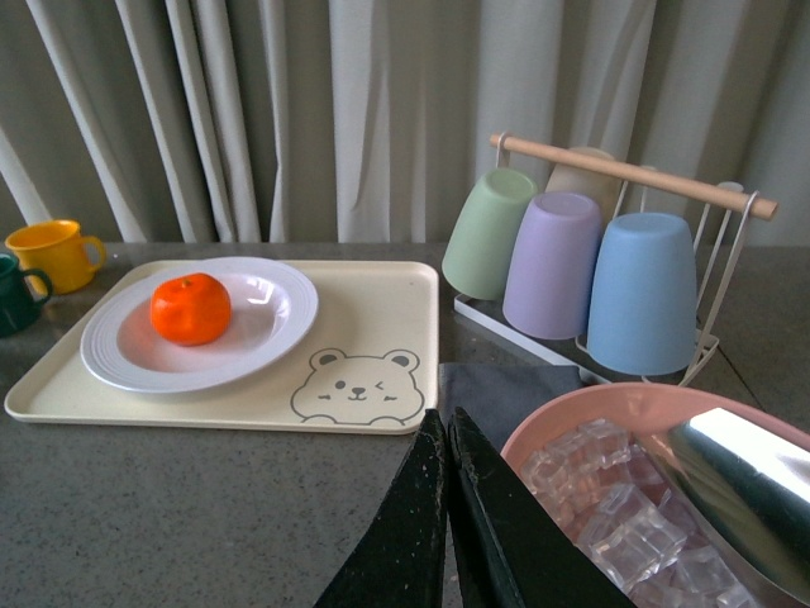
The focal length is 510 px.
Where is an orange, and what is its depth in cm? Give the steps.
Position in the image: (190, 307)
Edge pixels: (151, 309), (230, 309)
Size in pixels = 230 - 151 = 79 px
True size: about 7.1 cm
Distance = focal length * true size / size in pixels = 510 * 7.1 / 79 = 45.8 cm
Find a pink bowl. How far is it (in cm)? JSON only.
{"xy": [646, 408], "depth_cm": 30.4}
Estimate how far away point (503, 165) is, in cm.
49.0
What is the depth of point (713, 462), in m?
0.29
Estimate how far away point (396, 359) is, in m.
0.48
